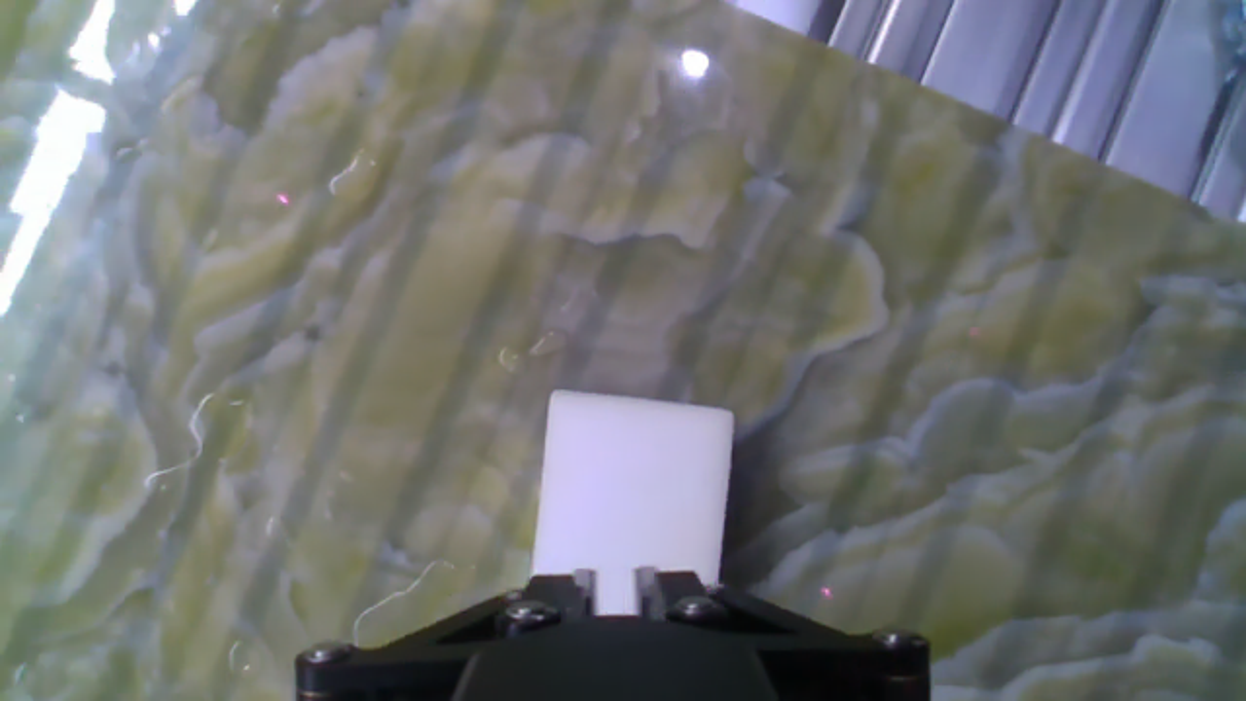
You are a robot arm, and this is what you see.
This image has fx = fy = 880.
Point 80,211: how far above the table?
Its height is 0.0 cm.
